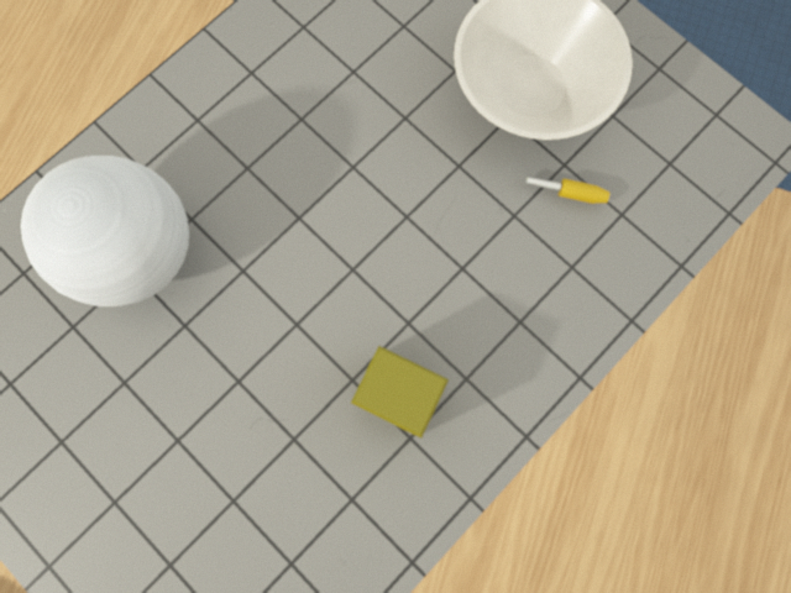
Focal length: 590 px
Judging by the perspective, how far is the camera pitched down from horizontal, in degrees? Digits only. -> 78
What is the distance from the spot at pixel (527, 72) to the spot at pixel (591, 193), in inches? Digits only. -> 3.0
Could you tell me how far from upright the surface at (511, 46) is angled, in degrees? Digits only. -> 44
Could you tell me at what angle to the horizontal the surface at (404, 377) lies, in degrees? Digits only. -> 0
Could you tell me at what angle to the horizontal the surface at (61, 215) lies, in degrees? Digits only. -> 9
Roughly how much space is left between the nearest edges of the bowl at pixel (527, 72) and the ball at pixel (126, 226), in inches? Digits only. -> 5.6
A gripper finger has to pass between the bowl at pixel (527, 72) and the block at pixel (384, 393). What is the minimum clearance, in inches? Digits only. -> 4.7
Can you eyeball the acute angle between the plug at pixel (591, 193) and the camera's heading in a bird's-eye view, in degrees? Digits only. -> 76
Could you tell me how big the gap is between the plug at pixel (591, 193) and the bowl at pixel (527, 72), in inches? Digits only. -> 0.8
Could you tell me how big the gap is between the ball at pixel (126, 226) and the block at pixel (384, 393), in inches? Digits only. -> 3.8
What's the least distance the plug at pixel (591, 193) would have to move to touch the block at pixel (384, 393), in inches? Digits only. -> 4.3
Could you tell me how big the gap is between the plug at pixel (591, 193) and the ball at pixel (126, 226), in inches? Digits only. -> 6.5
